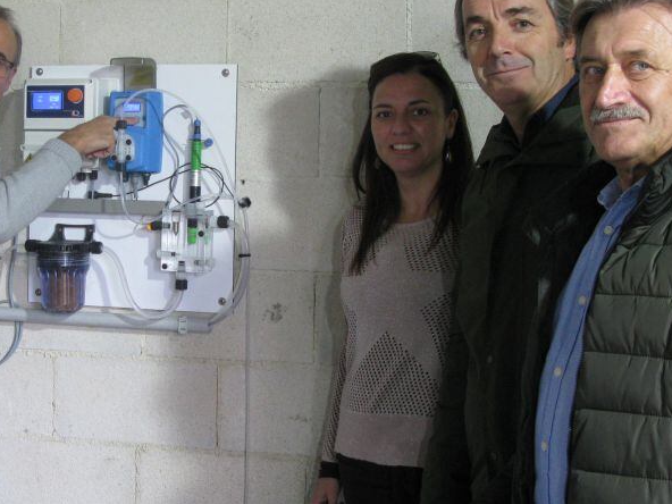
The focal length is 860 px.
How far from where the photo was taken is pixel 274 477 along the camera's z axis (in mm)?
2129

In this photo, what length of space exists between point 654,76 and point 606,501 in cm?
53

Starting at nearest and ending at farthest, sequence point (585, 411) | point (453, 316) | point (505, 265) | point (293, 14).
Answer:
1. point (585, 411)
2. point (505, 265)
3. point (453, 316)
4. point (293, 14)

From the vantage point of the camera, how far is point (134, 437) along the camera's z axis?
2.17m

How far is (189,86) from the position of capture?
2102 mm

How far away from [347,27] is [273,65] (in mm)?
201

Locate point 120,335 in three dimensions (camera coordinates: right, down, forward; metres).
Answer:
(-0.55, 0.21, 2.17)

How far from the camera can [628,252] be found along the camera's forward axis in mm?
1117

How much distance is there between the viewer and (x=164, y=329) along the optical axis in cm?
214

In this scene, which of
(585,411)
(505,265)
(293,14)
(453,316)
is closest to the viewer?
(585,411)

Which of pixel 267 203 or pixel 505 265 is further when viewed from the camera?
pixel 267 203

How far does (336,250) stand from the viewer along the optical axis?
6.87ft

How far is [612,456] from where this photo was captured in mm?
1084

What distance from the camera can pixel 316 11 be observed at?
6.79 feet

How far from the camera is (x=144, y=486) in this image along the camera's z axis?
2.17 m

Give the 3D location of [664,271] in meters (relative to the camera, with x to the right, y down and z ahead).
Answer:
(0.39, 0.02, 1.08)

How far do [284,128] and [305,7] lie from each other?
29 centimetres

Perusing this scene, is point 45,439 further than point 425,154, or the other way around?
point 45,439

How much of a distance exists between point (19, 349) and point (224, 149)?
76cm

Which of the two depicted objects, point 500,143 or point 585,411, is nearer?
point 585,411

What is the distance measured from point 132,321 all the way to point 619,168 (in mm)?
1323

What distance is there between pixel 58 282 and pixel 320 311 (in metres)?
0.65

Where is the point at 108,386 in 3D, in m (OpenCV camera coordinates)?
(-0.58, 0.35, 2.17)
